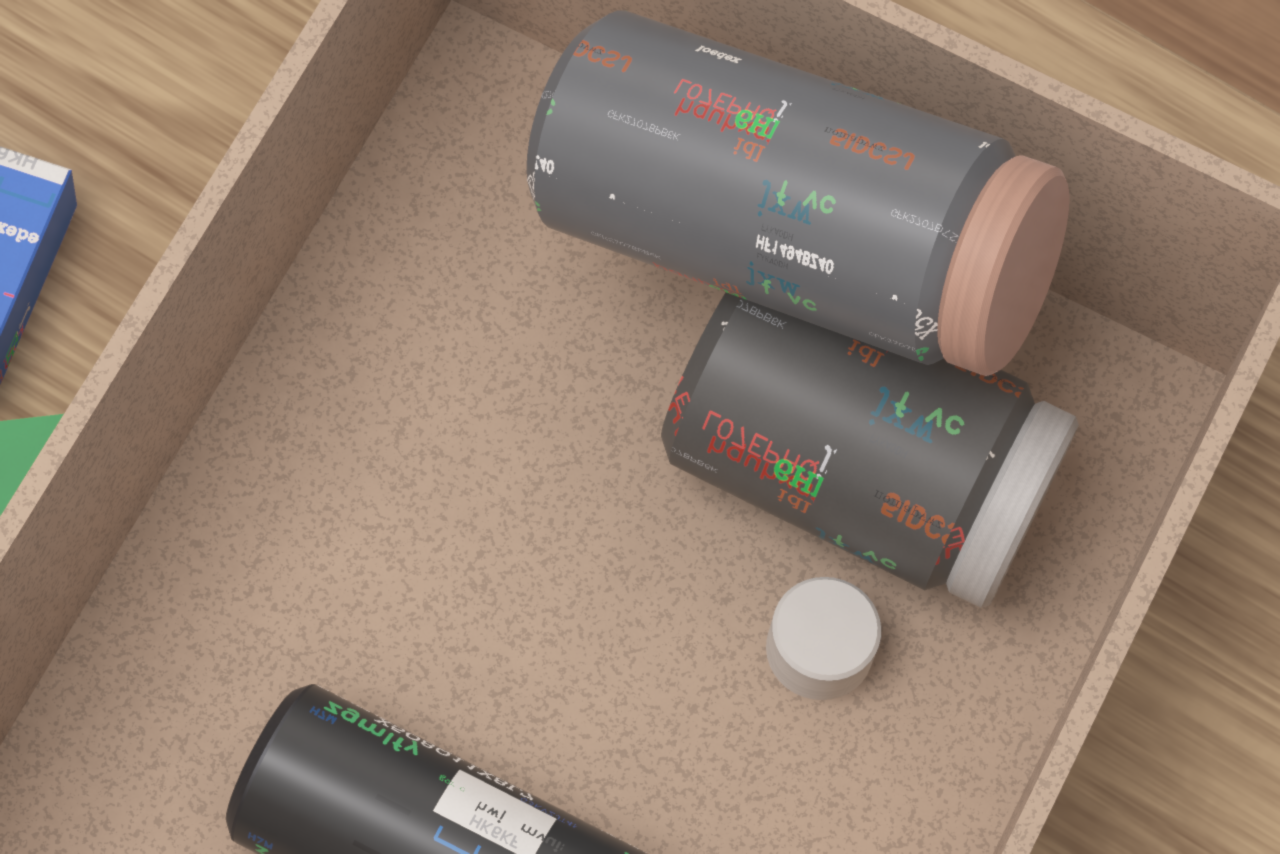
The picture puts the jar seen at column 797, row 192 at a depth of one hundred twelve centimetres.
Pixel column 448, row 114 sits one hundred twenty-seven centimetres from the camera.
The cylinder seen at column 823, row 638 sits one hundred nineteen centimetres from the camera.
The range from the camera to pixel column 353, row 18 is one hundred seventeen centimetres.
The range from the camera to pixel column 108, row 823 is one hundred seventeen centimetres.
